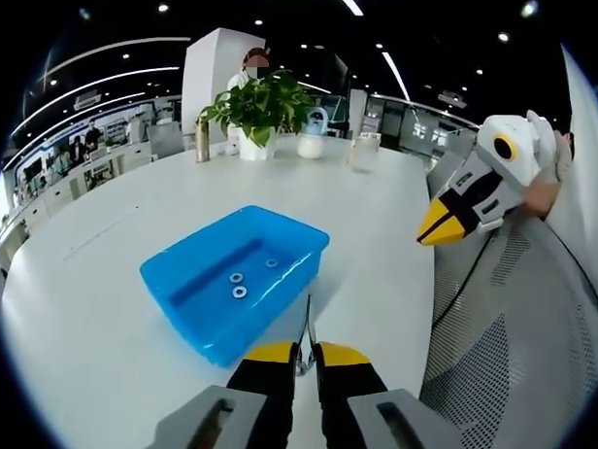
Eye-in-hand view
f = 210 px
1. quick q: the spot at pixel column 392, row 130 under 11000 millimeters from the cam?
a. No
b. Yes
b. Yes
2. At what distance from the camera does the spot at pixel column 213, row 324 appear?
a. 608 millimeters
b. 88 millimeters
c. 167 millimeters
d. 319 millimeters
c. 167 millimeters
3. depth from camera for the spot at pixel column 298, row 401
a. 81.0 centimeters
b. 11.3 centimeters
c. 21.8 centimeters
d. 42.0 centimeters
b. 11.3 centimeters
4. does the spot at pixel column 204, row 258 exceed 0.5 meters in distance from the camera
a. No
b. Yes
a. No
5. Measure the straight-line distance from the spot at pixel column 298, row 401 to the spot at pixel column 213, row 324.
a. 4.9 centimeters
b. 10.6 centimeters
b. 10.6 centimeters
